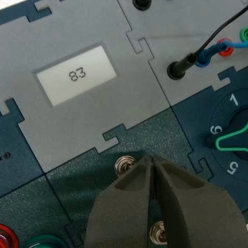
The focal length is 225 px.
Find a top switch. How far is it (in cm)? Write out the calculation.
Location: (124, 164)
Edges: (115, 170), (132, 156)
Apparent span = √((132 − 115)² + (170 − 156)²) = 22 px
Real span ≈ 1.6 cm
Distance = focal length × real span ÷ apparent span = 225 × 1.6 ÷ 22 = 16.4 cm
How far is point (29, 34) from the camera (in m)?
0.148
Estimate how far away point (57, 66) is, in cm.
15.2
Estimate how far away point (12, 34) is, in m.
0.146
